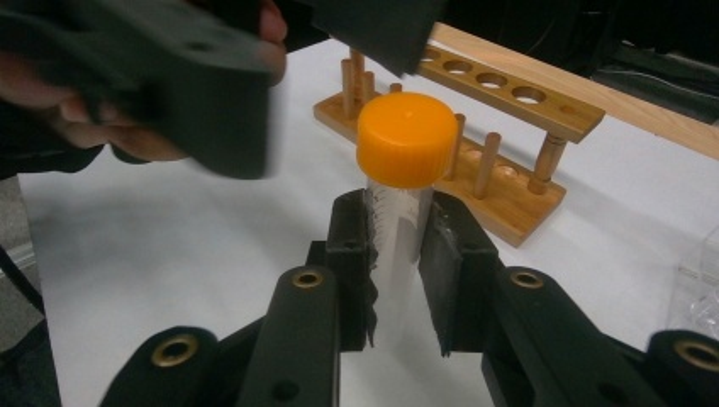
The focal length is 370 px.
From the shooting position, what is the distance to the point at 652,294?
0.239 meters

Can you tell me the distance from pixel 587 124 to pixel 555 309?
0.208 metres

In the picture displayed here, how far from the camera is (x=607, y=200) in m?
0.298

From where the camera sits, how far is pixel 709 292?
0.745 feet

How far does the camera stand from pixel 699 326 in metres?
0.214

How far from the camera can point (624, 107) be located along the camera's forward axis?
425 millimetres

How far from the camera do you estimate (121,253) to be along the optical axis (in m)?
0.279

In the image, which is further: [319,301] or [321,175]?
[321,175]

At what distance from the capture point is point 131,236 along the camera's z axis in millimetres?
290

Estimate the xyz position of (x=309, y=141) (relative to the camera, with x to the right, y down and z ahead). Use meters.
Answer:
(-0.048, -0.062, 0.367)

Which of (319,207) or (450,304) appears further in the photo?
(319,207)

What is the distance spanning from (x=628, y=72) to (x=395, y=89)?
1899 millimetres

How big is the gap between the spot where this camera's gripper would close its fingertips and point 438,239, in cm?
3.1

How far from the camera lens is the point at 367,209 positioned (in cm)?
8.2

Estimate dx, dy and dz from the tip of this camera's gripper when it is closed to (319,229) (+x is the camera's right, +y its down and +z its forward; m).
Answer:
(-0.039, 0.012, 0.175)

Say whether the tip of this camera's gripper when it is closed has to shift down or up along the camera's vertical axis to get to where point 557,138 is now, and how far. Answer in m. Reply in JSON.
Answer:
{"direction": "up", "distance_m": 0.053}

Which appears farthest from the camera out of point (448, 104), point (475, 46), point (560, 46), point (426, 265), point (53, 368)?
point (560, 46)

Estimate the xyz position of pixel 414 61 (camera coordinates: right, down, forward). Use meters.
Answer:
(0.017, -0.043, 0.111)

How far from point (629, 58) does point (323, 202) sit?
2088 millimetres

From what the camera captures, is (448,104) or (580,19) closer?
(448,104)

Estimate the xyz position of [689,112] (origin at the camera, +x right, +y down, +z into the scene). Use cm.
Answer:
(130.4, -35.9, 143.8)

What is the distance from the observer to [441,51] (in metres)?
0.303

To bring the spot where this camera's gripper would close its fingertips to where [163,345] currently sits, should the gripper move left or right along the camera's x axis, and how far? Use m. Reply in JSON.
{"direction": "left", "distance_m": 0.040}

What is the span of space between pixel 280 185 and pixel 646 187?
31.1cm

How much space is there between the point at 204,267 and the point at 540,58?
158.0 centimetres

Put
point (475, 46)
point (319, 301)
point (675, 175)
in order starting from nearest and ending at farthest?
point (319, 301), point (675, 175), point (475, 46)

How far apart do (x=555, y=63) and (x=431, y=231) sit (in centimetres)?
169.6
